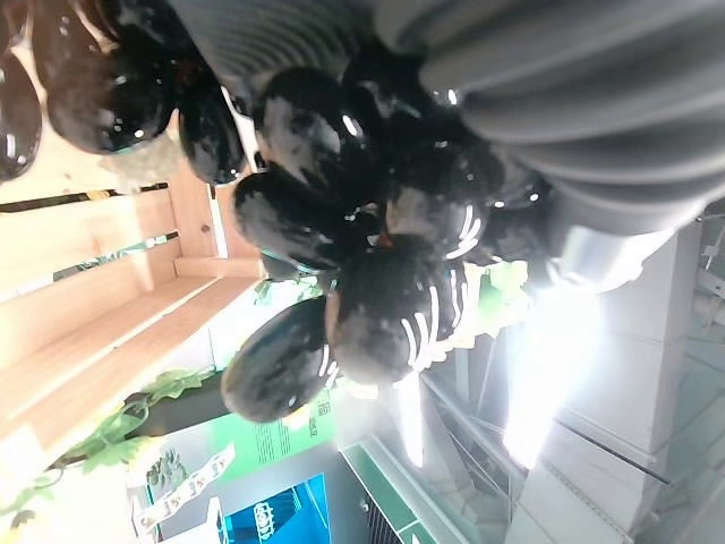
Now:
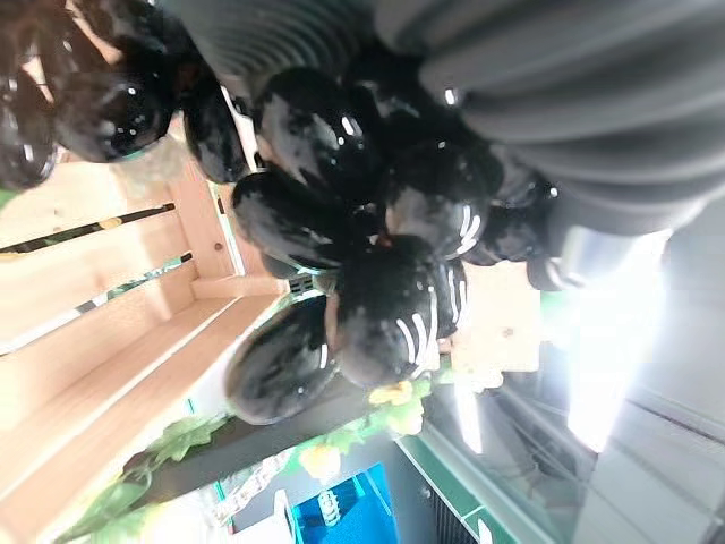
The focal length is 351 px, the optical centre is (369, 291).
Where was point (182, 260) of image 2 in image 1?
[168, 237]
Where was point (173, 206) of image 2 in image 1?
[166, 186]
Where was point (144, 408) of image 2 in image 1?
[138, 359]
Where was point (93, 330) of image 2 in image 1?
[81, 291]
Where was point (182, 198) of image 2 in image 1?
[177, 180]
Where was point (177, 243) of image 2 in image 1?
[166, 220]
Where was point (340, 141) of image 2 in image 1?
moved
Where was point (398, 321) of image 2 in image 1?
moved
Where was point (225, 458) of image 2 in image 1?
[214, 404]
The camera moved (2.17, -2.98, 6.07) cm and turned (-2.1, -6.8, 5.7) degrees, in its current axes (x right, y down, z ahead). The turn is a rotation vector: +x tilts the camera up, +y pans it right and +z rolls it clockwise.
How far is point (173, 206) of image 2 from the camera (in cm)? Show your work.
Same point in image 1: (166, 186)
Lens distortion: small
Corrected for the turn = (166, 186) rotated by (2.1, 6.8, -5.7) degrees = (207, 196)
Disparity in x = 207 - 173 = 34 px
Pixels from centre = 207 - 369 = -162 px
Depth = (focal length · move right - pixels from centre · move ahead) / disparity = (351 · 2.17 - (-162) · 6.07) / 34 = (761.67 - (-983.34)) / 34 = 1745.01 / 34 = 51.3 cm
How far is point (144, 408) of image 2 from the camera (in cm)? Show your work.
Same point in image 1: (138, 359)
Lens distortion: small
Corrected for the turn = (138, 359) rotated by (2.1, 6.8, -5.7) degrees = (201, 361)
Disparity in x = 201 - 144 = 57 px
Pixels from centre = 201 - 369 = -168 px
Depth = (focal length · move right - pixels from centre · move ahead) / disparity = (351 · 2.17 - (-168) · 6.07) / 57 = (761.67 - (-1019.76)) / 57 = 1781.43 / 57 = 31.3 cm
